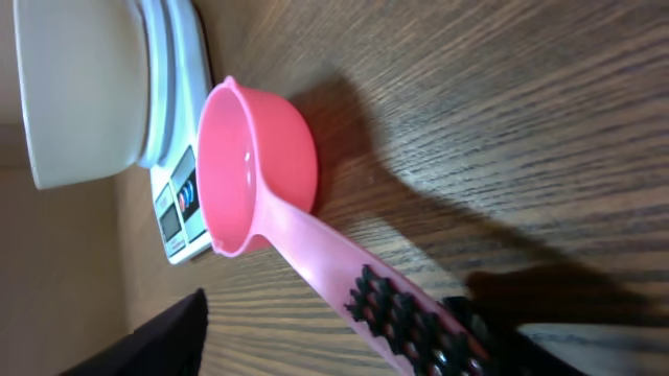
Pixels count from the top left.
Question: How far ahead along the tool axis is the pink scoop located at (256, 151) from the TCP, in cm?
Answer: 4.0 centimeters

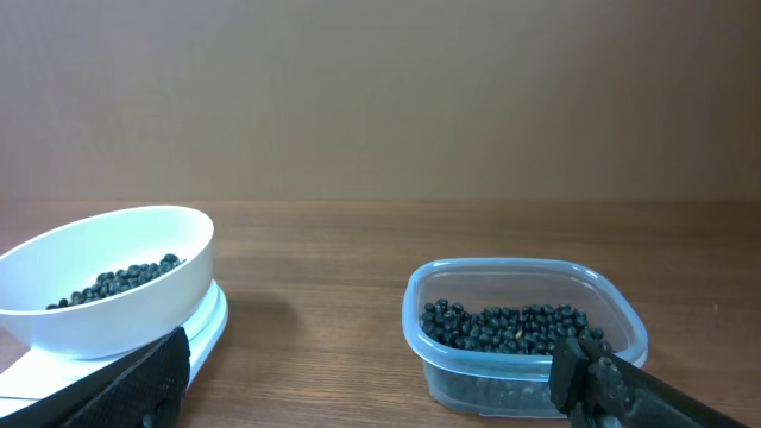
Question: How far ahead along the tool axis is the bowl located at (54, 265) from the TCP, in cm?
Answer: 22.1 centimeters

